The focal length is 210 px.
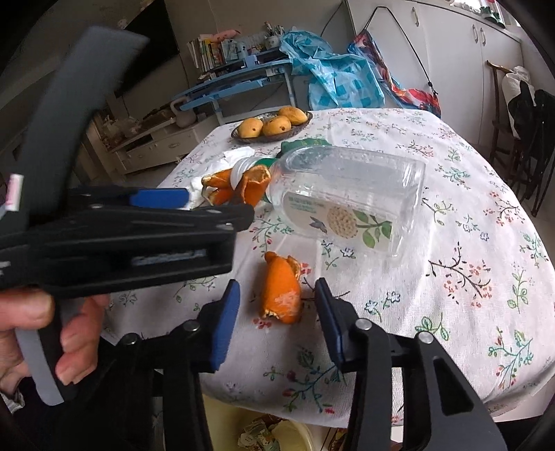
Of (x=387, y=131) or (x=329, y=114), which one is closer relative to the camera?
(x=387, y=131)

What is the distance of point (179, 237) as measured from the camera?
0.069 meters

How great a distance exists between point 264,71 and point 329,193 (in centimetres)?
110.3

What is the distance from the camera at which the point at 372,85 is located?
793mm

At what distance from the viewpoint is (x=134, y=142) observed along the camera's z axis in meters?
1.745

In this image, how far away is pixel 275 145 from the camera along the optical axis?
0.317 meters

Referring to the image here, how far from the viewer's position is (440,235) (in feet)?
0.420

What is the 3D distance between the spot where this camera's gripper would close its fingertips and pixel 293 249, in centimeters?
3.8

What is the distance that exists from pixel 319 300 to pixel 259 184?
0.088 metres

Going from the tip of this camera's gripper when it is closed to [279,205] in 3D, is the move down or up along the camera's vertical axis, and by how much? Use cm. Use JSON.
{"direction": "up", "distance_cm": 5.6}

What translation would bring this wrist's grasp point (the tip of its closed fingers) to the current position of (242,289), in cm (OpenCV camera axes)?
(-2.5, 0.2, 1.2)

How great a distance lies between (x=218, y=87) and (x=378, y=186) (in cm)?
125.2

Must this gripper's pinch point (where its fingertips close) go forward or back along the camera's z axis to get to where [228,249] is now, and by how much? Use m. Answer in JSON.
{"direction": "back", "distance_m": 0.047}

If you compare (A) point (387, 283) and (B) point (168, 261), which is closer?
(B) point (168, 261)

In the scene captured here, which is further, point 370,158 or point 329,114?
point 329,114

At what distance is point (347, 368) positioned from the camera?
2.43 inches

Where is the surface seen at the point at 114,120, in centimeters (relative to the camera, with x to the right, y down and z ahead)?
(-215.9, -148.0, 190.2)

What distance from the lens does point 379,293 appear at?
0.374 ft

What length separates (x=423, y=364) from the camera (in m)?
0.049

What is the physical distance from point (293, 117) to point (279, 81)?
37.57 inches

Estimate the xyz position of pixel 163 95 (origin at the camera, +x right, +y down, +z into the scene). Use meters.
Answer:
(-1.124, -1.352, 1.550)

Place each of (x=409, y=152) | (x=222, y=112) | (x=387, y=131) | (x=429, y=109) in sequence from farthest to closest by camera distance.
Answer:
(x=222, y=112) → (x=429, y=109) → (x=387, y=131) → (x=409, y=152)

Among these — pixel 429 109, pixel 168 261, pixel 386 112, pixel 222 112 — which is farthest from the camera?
pixel 222 112

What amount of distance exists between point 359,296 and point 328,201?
0.059 m

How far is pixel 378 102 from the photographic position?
2.639 ft

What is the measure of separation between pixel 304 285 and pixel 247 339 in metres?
0.049

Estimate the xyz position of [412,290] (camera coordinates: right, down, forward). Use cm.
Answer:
(8.2, 3.5, 10.8)
